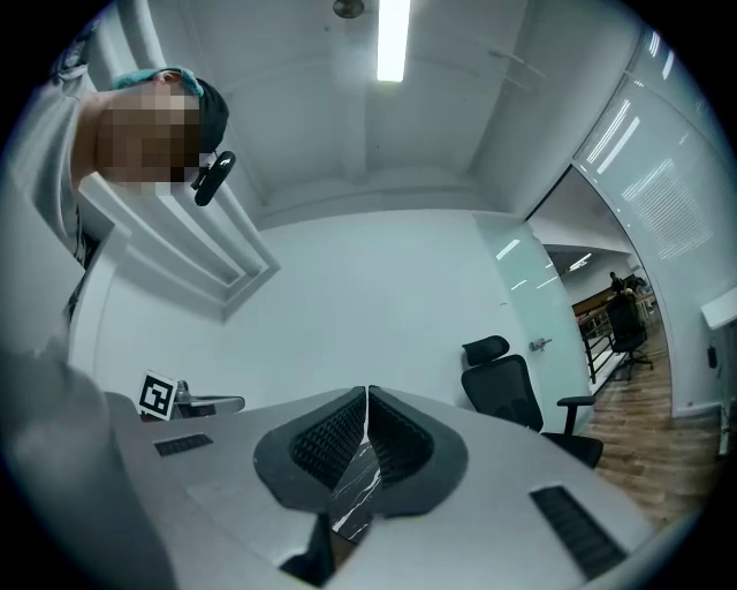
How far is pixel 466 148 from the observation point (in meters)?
1.661

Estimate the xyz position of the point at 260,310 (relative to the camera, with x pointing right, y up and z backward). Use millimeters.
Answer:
(-825, -89, -1193)

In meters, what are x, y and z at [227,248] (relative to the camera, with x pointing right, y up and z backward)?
(-0.974, 0.346, -0.972)

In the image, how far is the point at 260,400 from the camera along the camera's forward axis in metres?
0.961

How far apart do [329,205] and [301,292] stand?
3.763 feet

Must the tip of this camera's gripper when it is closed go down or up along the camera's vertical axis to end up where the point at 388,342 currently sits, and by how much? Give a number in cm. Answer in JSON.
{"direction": "down", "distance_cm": 24.1}

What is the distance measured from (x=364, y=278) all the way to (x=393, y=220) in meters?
0.675

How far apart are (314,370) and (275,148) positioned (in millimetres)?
2172

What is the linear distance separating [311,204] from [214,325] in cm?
156.6

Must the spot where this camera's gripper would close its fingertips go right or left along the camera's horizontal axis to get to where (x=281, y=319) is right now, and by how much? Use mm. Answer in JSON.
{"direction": "left", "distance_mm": 629}

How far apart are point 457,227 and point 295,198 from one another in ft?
6.023

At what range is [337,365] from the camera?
3.527 ft

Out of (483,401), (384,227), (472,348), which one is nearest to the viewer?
(483,401)

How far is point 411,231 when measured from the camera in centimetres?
150.1

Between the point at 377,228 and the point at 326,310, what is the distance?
85.4 cm

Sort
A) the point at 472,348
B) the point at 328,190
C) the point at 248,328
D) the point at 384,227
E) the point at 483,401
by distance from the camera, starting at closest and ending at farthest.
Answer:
the point at 483,401, the point at 472,348, the point at 248,328, the point at 384,227, the point at 328,190

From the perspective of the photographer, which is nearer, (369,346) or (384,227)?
(369,346)

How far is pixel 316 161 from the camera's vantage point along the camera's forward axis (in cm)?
165.4

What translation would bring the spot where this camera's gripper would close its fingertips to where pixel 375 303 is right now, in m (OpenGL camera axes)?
(0.051, 0.018, -1.131)

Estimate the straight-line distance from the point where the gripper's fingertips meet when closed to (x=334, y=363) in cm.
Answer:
106.3

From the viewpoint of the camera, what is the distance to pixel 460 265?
1.384 meters

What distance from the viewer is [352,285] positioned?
4.216 feet

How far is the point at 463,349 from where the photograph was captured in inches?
44.43

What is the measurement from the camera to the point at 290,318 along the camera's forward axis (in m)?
1.178

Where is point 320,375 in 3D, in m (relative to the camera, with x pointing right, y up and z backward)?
(-0.316, -0.492, -1.048)

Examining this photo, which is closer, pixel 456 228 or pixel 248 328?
pixel 248 328

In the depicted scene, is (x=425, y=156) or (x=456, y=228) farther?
(x=425, y=156)
